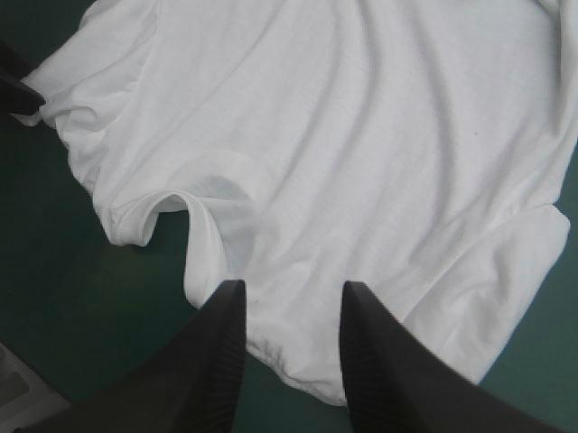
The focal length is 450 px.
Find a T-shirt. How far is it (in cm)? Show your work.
Position in the image: (382, 143)
Edge pixels: (93, 202), (553, 202)
Apparent span = 553 - 93 = 460 px
Real span ≈ 35.7 cm
Distance from the camera = focal length * real span / apparent span = 450 * 35.7 / 460 = 34.9 cm
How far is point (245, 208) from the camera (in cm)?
35.8
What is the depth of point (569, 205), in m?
0.32
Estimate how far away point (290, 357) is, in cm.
31.3
